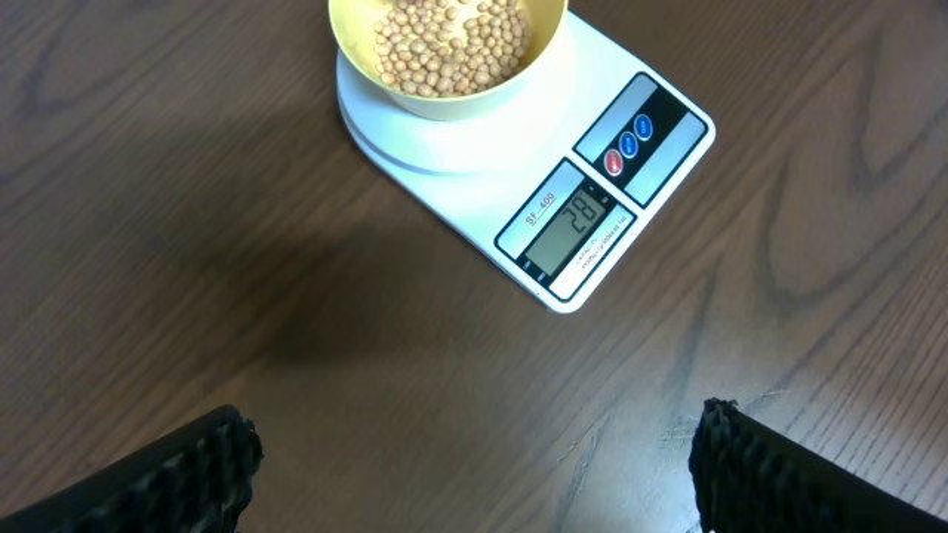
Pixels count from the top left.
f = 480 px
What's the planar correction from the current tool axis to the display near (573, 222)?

Aligning the claw with the display near (573, 222) in the gripper's frame takes 5.6 cm to the right and 2.7 cm down.

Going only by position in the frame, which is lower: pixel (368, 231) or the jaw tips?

In the frame, the jaw tips appear lower than pixel (368, 231).

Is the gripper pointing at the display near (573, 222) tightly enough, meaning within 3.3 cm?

nope

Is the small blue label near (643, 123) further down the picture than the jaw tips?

Nope.

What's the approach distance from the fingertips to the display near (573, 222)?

The forward distance from the fingertips along the approach axis to the display near (573, 222) is 18.9 cm.

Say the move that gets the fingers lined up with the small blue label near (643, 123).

In the wrist camera view, aligning the jaws with the small blue label near (643, 123) takes a move of 10.0 cm to the right and 2.3 cm up.

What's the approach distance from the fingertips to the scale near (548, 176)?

The forward offset of the scale from the gripper's fingertips along the approach axis is 20.3 cm.

